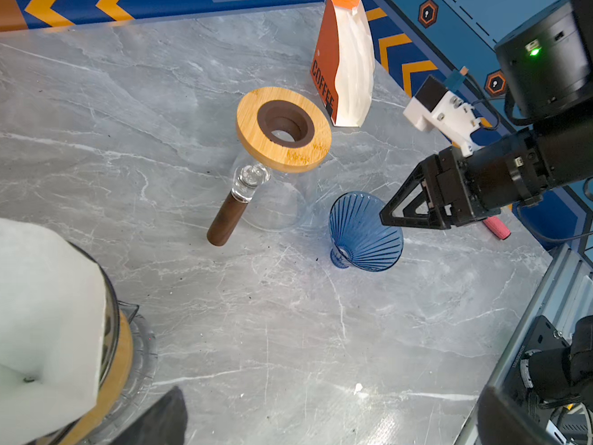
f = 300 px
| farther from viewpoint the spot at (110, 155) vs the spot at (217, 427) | The spot at (110, 155). |
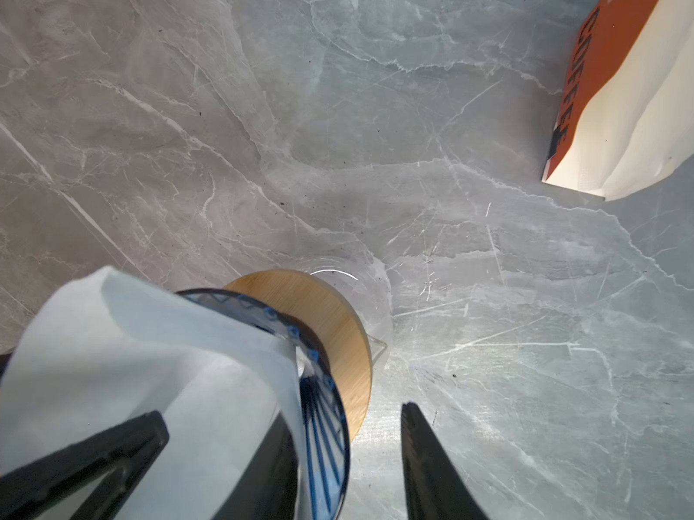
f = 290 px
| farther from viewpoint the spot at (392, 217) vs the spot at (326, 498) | The spot at (392, 217). |
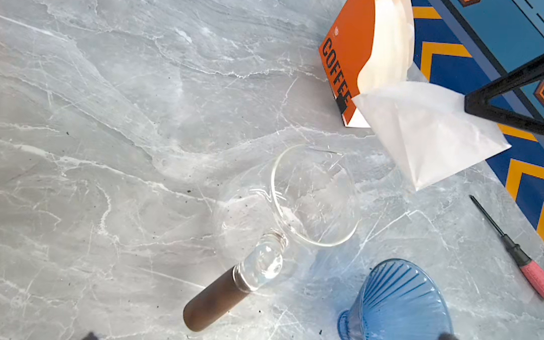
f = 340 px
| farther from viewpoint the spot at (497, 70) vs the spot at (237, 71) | The spot at (497, 70). |
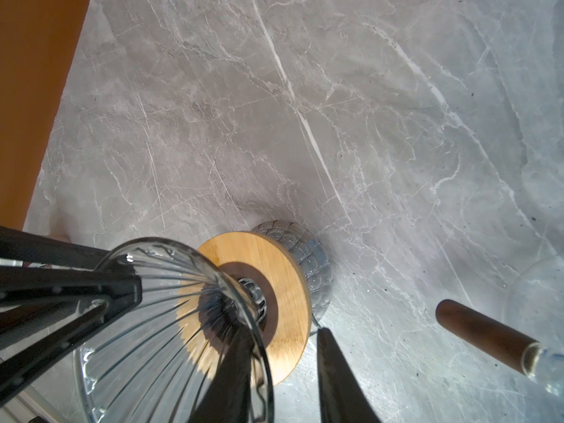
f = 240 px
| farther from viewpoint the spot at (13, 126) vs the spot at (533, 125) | The spot at (13, 126). |
